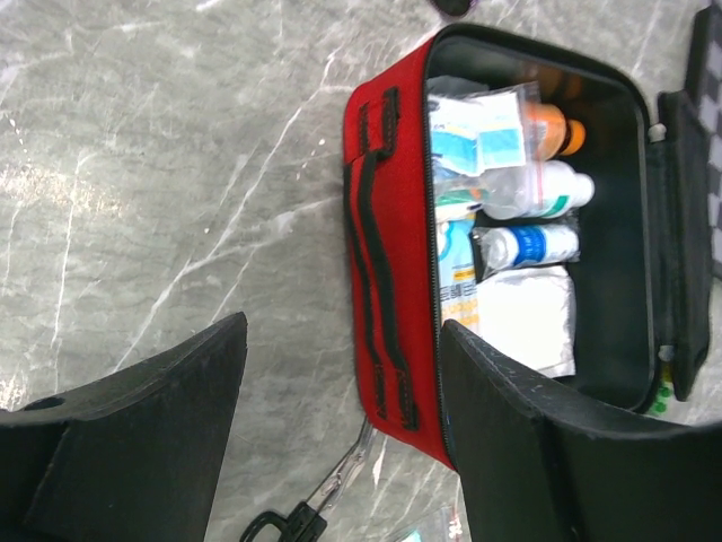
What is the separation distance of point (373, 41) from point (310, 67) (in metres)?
0.057

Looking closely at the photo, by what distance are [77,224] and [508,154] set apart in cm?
26.4

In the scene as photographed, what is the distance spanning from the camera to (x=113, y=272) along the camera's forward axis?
0.755 ft

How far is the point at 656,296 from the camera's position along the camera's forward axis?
338 mm

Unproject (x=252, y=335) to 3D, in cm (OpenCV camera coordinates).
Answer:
(-6.5, 3.8, 26.8)

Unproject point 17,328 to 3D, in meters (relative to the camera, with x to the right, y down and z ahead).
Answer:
(-0.165, 0.026, 0.210)

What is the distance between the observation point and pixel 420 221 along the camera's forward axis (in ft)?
0.744

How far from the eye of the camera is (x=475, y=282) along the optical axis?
0.332 metres

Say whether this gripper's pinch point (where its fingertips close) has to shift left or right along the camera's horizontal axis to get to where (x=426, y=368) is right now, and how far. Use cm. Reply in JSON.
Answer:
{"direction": "right", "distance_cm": 4.1}

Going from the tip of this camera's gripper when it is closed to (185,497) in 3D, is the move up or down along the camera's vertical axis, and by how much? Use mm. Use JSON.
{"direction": "down", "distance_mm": 33}

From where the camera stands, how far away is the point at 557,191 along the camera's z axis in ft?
1.090

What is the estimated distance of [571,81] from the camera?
1.010 ft

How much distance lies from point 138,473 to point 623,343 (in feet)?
1.248

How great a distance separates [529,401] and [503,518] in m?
0.024

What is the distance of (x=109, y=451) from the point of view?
0.227ft

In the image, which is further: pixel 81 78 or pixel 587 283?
pixel 587 283

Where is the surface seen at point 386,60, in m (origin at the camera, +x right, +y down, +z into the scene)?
(0.019, -0.153, 0.315)

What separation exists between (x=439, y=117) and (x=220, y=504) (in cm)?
27.3

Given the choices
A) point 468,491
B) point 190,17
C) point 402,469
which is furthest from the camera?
point 402,469

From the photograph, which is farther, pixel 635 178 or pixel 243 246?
pixel 635 178

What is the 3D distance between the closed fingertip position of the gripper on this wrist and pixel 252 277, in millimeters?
133

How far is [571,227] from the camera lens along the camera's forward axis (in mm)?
363

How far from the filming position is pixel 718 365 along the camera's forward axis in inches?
22.94

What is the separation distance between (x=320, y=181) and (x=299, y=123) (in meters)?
0.039

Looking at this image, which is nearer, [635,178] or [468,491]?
[468,491]

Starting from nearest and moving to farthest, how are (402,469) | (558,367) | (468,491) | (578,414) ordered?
(578,414)
(468,491)
(402,469)
(558,367)

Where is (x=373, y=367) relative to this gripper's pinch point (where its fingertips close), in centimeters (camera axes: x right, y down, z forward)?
(1.5, 4.0, 12.2)
